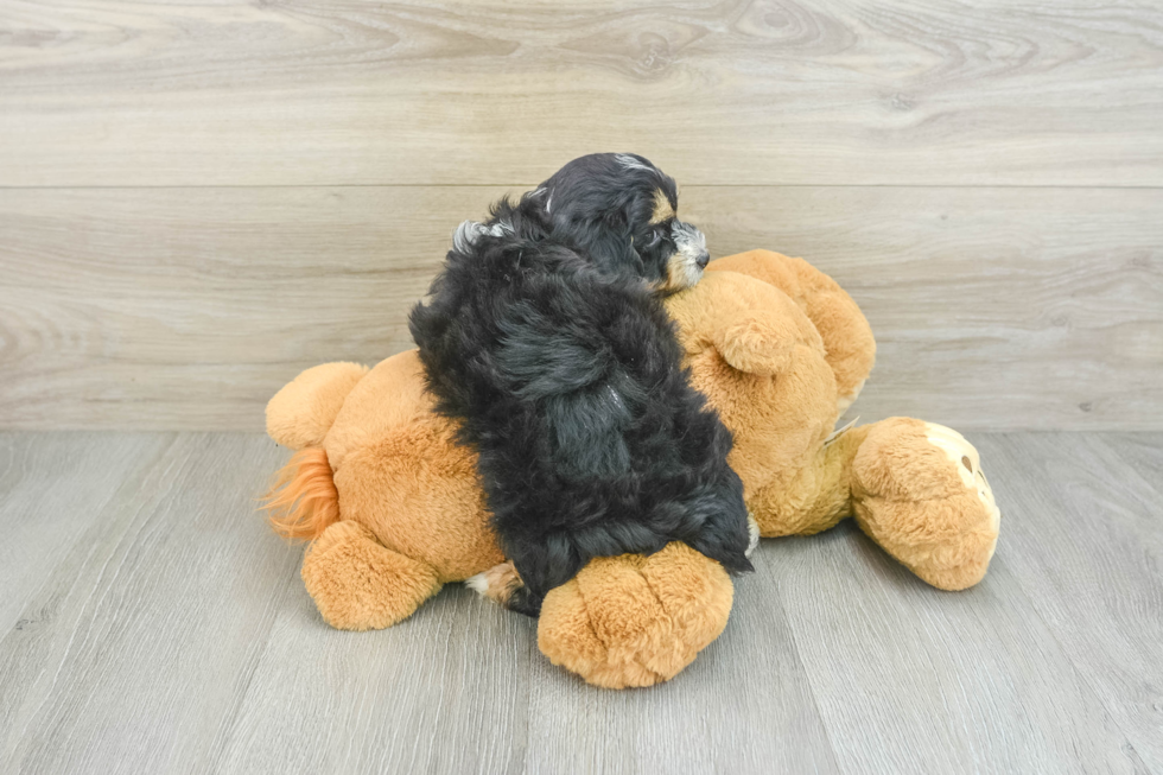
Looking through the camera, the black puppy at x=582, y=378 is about 26.4 inches away.
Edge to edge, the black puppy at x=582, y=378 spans 6.2 inches.
